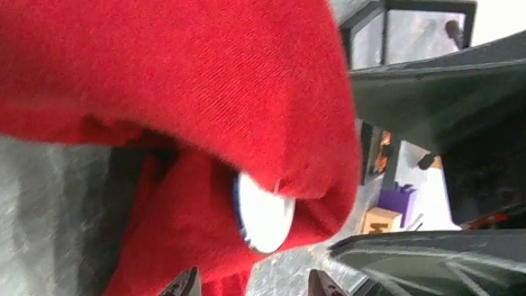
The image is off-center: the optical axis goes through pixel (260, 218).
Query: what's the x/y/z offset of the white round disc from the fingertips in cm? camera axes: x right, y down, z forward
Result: [0.3, -2.2, 1.2]
